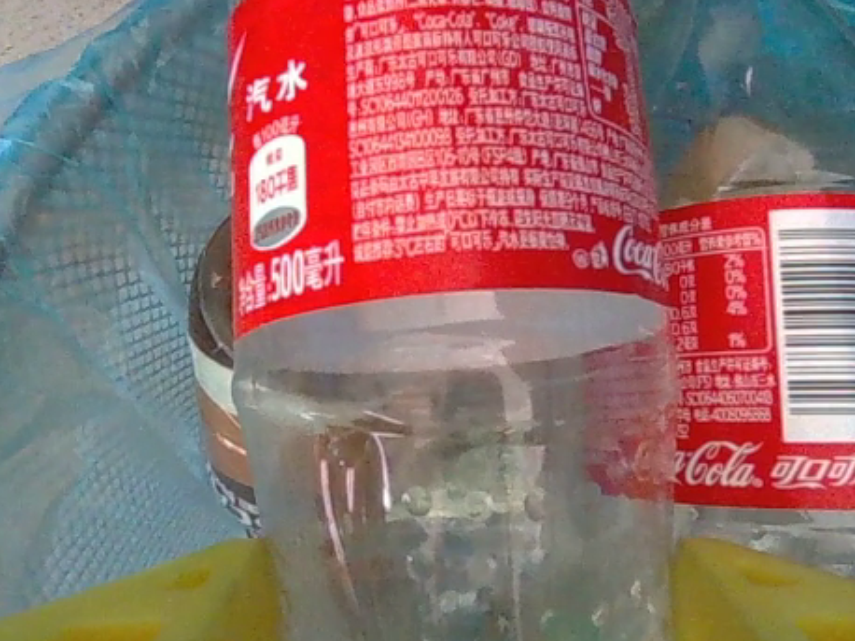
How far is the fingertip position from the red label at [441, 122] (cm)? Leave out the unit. 5.7
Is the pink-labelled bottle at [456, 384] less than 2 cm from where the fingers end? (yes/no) No.
